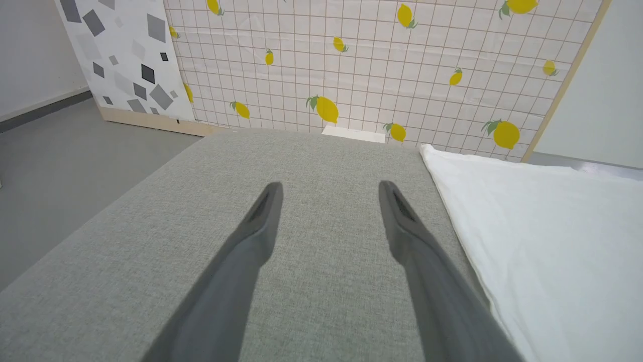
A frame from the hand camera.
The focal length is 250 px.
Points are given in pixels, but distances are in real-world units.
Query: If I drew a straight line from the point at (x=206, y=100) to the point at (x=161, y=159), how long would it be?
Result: Approximately 300 mm.
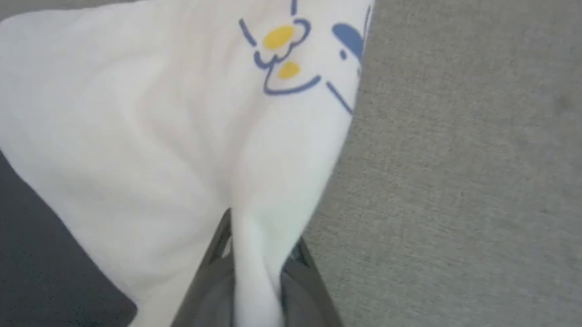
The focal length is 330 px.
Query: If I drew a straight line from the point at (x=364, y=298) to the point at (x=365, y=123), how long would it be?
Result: Approximately 83 mm.
